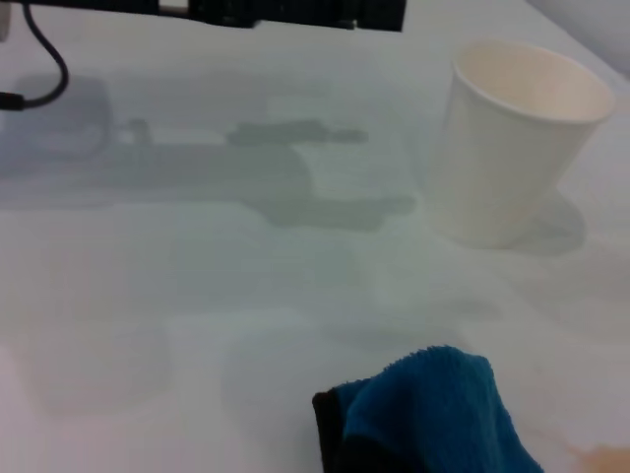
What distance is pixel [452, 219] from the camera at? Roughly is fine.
About 301 mm
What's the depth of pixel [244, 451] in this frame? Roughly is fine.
About 208 mm
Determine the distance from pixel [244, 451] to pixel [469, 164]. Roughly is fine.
About 158 mm
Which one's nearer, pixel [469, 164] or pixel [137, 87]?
Pixel [469, 164]
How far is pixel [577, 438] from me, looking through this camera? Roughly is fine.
About 238 mm
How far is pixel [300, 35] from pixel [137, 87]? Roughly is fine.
About 140 mm
